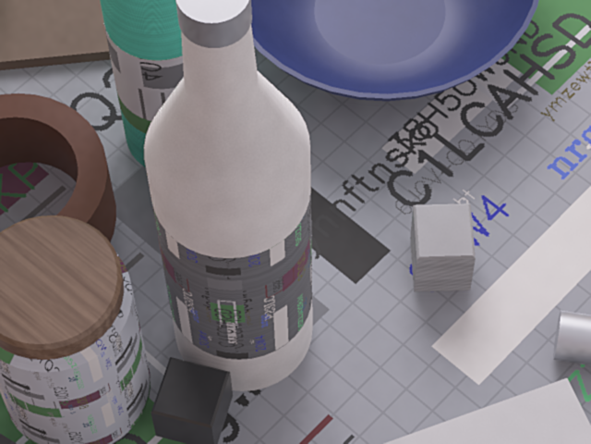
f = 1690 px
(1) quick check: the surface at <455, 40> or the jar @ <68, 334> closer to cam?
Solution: The jar @ <68, 334> sits closer.
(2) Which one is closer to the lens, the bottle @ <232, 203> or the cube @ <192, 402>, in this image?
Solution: Going with the bottle.
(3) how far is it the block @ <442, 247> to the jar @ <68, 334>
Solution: It comes to 0.225 meters.
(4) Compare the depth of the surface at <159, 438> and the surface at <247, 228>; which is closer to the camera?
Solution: That's the surface at <247, 228>.
